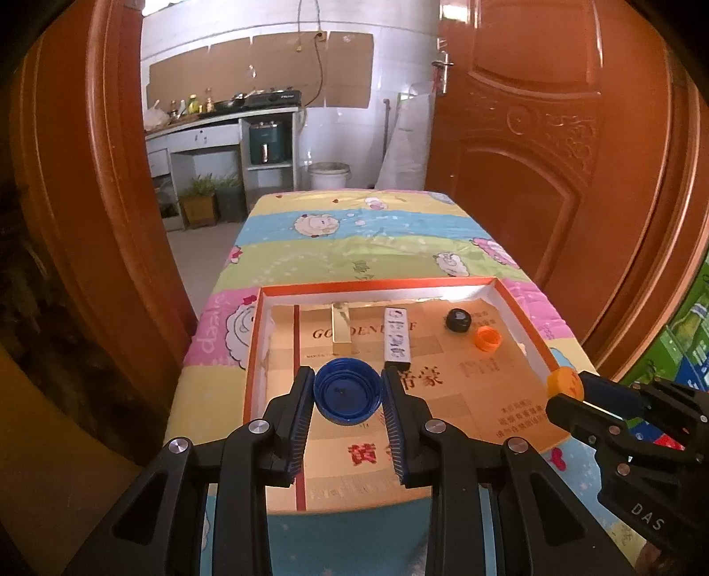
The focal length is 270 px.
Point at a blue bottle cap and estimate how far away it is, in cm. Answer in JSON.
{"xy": [347, 392], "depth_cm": 11.1}
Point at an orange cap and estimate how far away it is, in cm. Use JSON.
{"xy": [562, 384], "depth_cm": 11.8}
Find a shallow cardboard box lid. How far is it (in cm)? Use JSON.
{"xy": [527, 328], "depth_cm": 26.7}
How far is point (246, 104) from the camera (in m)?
1.21
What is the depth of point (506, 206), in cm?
68.3
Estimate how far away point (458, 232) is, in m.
0.49
